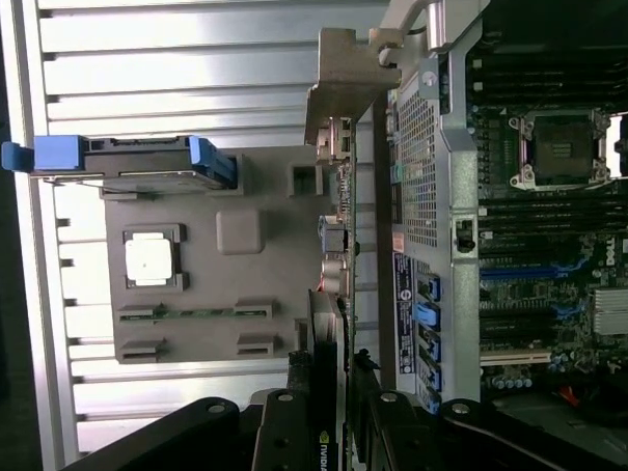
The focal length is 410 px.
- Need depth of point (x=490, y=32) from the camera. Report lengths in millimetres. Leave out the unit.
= 337
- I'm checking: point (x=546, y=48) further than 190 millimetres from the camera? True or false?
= true
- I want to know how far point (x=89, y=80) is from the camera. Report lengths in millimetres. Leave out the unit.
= 392
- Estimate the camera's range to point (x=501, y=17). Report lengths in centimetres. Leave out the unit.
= 31.1
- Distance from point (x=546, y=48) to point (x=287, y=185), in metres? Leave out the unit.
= 0.272
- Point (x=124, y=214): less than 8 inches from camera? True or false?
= false
